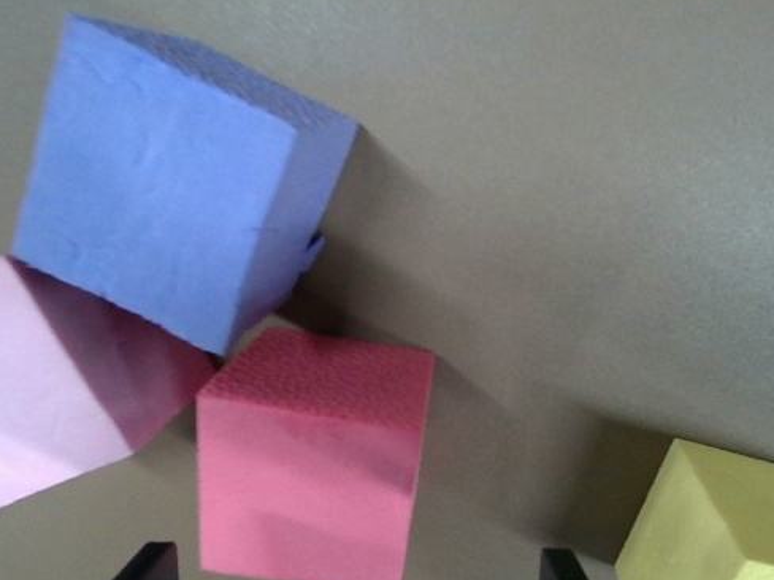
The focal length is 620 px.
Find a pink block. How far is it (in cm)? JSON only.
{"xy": [310, 427], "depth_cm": 16.3}
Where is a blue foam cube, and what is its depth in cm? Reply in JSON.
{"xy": [183, 178], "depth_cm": 14.3}
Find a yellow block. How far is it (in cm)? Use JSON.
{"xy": [758, 558], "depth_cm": 15.7}
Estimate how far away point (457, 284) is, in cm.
20.4
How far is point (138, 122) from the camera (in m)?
0.140
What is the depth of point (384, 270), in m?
0.206
